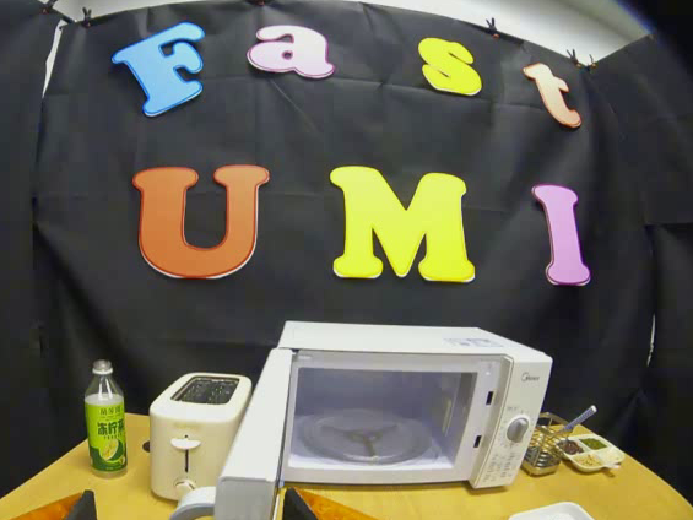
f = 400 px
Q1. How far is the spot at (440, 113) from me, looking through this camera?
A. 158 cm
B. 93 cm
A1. B

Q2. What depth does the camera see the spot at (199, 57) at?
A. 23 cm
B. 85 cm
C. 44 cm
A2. B

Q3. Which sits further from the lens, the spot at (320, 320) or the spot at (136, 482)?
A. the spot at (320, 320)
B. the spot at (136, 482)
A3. A

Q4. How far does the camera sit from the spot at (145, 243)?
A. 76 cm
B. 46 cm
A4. A

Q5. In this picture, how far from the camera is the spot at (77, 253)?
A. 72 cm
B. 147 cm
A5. A

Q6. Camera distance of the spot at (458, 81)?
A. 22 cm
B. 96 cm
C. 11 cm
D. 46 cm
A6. B

